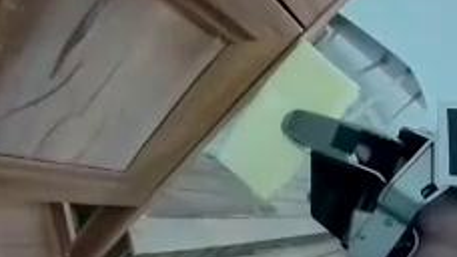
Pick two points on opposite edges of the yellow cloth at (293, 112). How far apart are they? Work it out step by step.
Real span: about 13.9 cm
Edge pixels: (238, 176), (334, 66)
Span in pixels = sqrt((334 - 238)^2 + (176 - 66)^2) = 146 px
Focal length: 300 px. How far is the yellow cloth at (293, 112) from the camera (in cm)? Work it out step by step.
Depth = focal length * real span / span in pixels = 300 * 13.9 / 146 = 28.6 cm
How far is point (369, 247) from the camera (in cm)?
21.0
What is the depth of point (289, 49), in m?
0.274
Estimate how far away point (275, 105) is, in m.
0.282
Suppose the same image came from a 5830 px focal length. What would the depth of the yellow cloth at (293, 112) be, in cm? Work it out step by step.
Depth = focal length * real span / span in pixels = 5830 * 13.9 / 146 = 555.0 cm
